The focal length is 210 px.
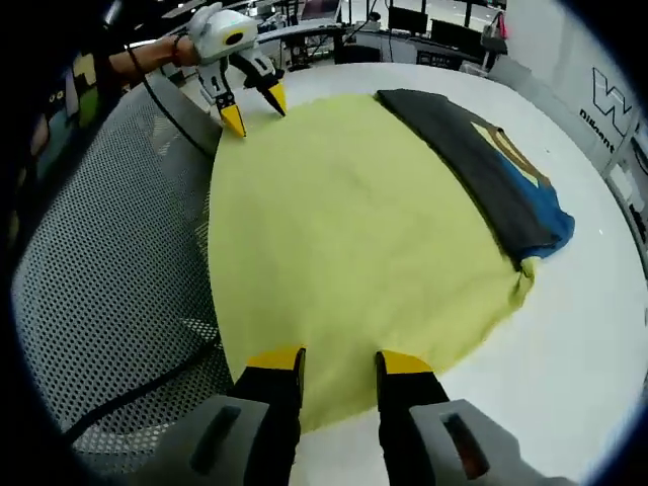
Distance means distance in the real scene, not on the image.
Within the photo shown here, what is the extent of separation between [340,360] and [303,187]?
5.54 inches

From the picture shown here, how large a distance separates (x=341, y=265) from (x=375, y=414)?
0.10 meters

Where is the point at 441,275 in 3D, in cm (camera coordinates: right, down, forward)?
(7.4, 1.6, 13.8)

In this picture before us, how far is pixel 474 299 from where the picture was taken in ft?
0.42

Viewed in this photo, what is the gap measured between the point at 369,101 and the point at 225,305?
32.5 centimetres

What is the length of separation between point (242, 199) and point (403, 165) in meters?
0.16

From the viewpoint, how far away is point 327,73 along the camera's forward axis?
35.7cm

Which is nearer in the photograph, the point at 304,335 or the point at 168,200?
the point at 304,335

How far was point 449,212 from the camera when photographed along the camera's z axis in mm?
163

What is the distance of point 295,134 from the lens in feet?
0.73

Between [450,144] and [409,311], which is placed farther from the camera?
[450,144]

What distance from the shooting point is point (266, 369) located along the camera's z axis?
0.272ft

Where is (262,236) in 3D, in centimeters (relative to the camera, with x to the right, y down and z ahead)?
(-5.8, -1.3, 15.8)

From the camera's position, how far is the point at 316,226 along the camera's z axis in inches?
6.31

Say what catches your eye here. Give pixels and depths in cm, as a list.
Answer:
- template (344, 243): 15.2 cm

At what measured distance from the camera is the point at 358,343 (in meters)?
0.12

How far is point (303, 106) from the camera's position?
10.27 inches
